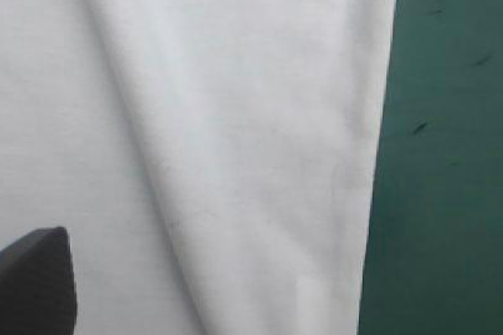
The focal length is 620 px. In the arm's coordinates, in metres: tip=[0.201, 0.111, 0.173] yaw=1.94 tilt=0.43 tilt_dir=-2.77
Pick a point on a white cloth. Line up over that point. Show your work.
White cloth: pixel (138, 33)
Going straight down, the gripper lands at: (286, 219)
Gap right in the image: about -0.053 m
Gap up in the image: about 0.063 m
Image right, in the arm's axes = (cos(yaw), sin(yaw)) = (cos(1.94), sin(1.94)) = (-0.361, 0.933)
Image up, in the arm's axes = (-sin(yaw), cos(yaw)) = (-0.933, -0.361)
Move = gap right * image right + gap up * image up = -0.053 * (-0.361, 0.933) + 0.063 * (-0.933, -0.361) = (-0.040, -0.072) m
New position = tip + move = (0.201, 0.111) + (-0.040, -0.072) = (0.161, 0.039) m
Length of the move = sqrt((-0.040)^2 + (-0.072)^2) = 0.082 m
Lined up to begin with (within 0.02 m)? 0.082 >= 0.02, so no
